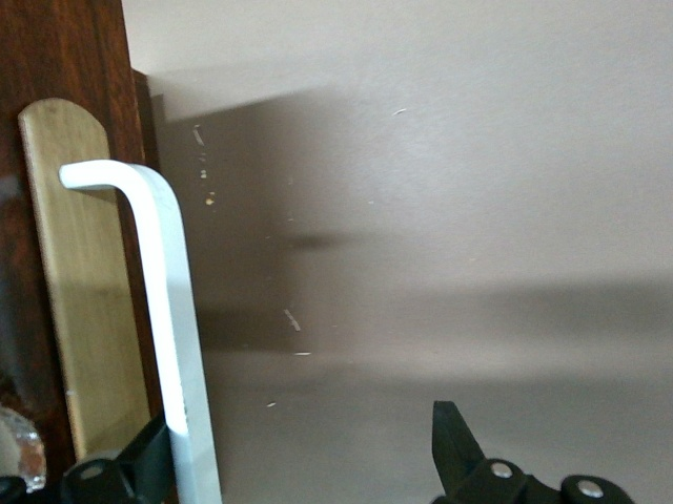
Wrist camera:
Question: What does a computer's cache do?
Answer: It keeps frequently used data close at hand so it can be accessed faster.

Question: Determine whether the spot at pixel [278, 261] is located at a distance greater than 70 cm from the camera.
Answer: No

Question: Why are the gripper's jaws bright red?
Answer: They're black, not red.

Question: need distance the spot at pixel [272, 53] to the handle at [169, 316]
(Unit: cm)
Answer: 20.0

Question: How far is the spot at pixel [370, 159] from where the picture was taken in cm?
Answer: 24.7

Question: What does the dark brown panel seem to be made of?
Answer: It seems to be made of wood.

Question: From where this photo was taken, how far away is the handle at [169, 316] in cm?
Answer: 12.3

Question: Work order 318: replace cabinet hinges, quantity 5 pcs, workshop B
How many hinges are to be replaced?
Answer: 5 pcs

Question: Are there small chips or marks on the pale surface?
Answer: Yes, several small marks are scattered across it.

